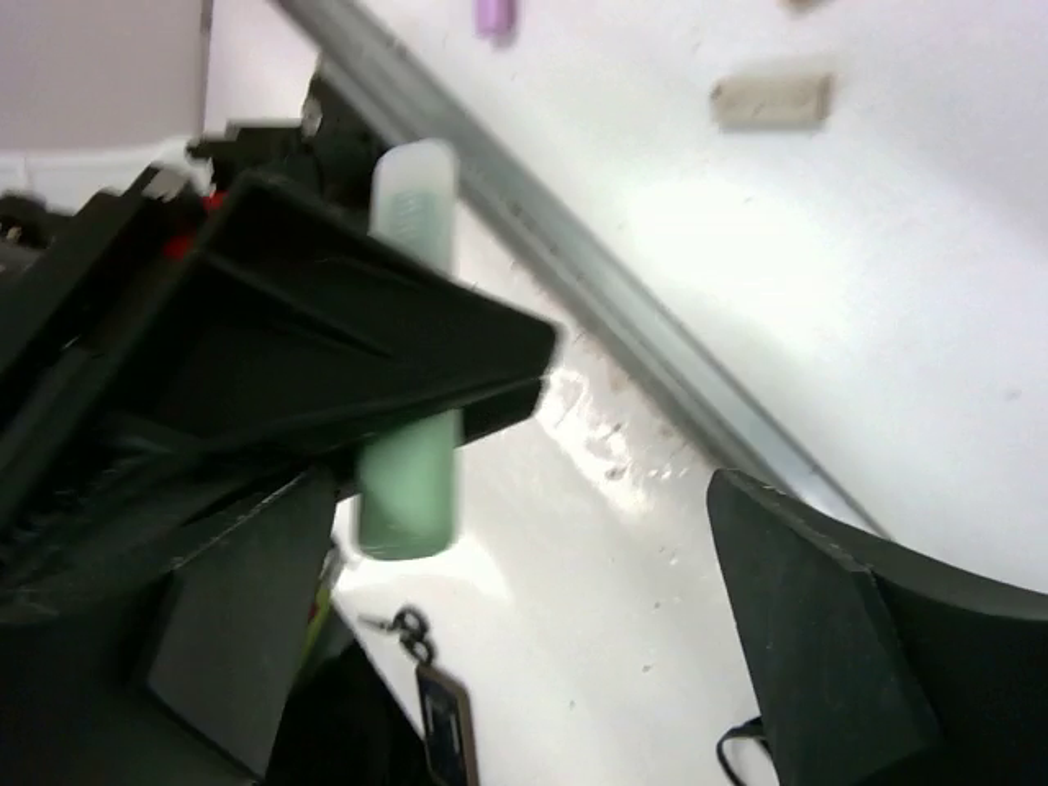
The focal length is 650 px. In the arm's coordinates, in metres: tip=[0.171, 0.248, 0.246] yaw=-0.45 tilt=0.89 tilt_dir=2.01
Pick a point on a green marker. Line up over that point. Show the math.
Green marker: pixel (406, 482)
Going straight down, the gripper lands at: (869, 308)
Gap right in the image ≈ -0.019 m
Gap up in the image ≈ 0.000 m
Image right, in the arm's axes = (cos(yaw), sin(yaw)) = (cos(-0.45), sin(-0.45)) = (0.900, -0.435)
Image up, in the arm's axes = (-sin(yaw), cos(yaw)) = (0.435, 0.900)
Move = gap right × image right + gap up × image up = -0.019 × (0.900, -0.435) + 0.000 × (0.435, 0.900) = (-0.017, 0.008) m
New position = tip + move = (0.171, 0.248) + (-0.017, 0.008) = (0.154, 0.256) m
Distance to move = √((-0.017)² + 0.008²) = 0.019 m
Lined up before moving (within 0.02 m)? 0.019 < 0.02, so yes
